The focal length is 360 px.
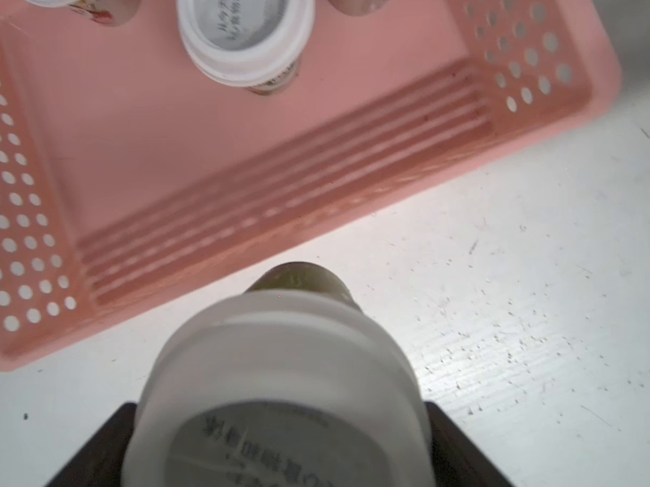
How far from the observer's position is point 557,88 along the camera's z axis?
18.2 cm

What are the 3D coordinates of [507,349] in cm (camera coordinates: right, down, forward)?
(11.7, 6.4, 25.9)

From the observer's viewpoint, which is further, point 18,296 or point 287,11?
point 18,296

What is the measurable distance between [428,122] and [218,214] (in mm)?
157

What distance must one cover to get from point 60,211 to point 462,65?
30.7 centimetres

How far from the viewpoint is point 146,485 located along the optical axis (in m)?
0.07

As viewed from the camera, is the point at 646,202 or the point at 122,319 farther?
the point at 646,202

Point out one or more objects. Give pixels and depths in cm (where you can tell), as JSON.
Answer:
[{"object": "yogurt cup", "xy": [280, 431]}, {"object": "counter", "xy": [549, 314], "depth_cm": 25.7}]

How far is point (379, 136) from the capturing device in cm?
24.8

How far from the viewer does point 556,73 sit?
0.18 metres

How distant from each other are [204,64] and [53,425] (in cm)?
28.5

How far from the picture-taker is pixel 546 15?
6.60 inches

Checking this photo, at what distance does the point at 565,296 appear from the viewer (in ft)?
0.84

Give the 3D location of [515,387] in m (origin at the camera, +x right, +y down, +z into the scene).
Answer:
(0.122, 0.087, 0.261)

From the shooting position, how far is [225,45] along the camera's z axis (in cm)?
17.0

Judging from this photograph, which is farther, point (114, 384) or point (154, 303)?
point (114, 384)

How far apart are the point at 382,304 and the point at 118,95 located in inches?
9.45

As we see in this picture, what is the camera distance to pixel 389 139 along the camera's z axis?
0.25 m
